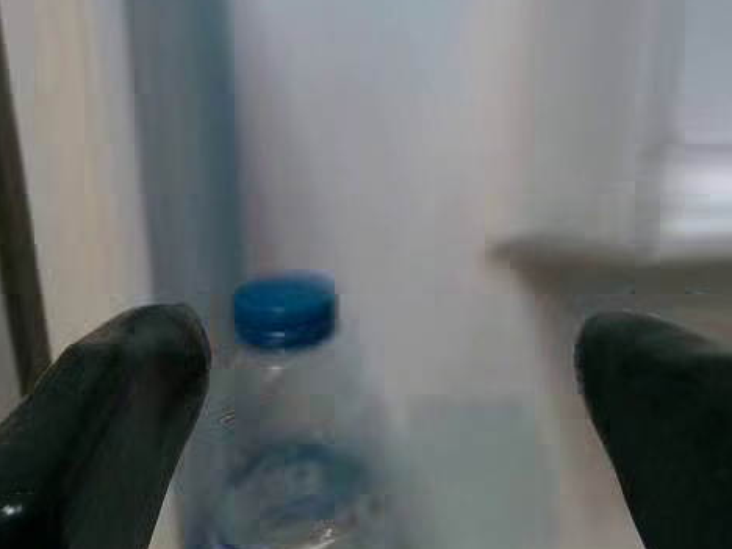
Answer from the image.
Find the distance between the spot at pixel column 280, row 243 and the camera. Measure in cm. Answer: Roughly 23.1cm from the viewpoint.
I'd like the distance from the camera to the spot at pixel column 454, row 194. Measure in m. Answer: It's roughly 0.226m from the lens.
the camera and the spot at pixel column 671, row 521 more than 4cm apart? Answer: yes
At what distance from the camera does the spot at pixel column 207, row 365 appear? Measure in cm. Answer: 9.9cm.
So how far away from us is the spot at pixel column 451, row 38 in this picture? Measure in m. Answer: Roughly 0.213m.
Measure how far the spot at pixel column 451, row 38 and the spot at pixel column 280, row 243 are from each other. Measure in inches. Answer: Approximately 3.6in.
